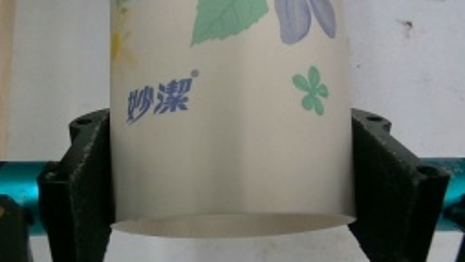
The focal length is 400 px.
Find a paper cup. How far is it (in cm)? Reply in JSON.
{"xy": [229, 101], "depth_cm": 6.3}
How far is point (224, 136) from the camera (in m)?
0.06
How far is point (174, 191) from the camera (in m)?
0.06
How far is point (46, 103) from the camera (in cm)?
23.4
